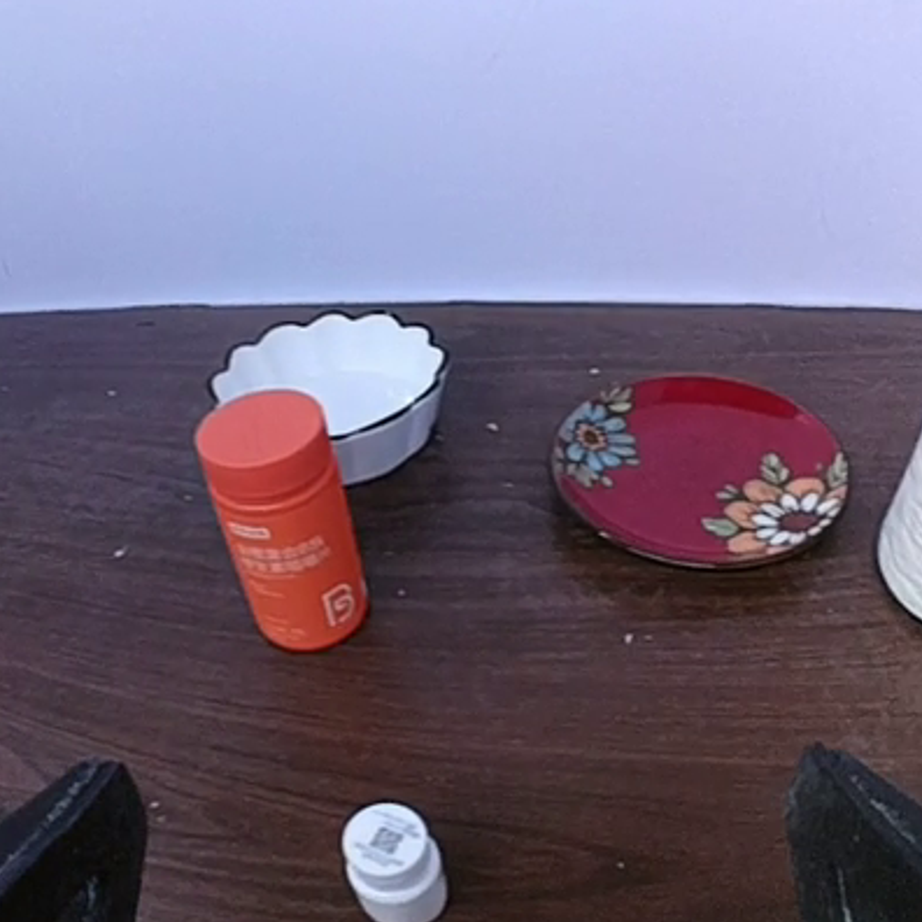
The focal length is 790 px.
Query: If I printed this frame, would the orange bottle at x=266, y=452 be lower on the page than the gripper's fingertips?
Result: No.
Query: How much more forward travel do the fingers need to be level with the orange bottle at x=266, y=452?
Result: 18.8 cm.
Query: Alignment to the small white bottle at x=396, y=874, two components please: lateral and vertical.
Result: Left by 1.8 cm, down by 12.2 cm.
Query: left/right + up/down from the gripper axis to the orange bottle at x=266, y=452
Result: Left by 7.0 cm, down by 4.8 cm.
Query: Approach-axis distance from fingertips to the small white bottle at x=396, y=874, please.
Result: 6.4 cm.
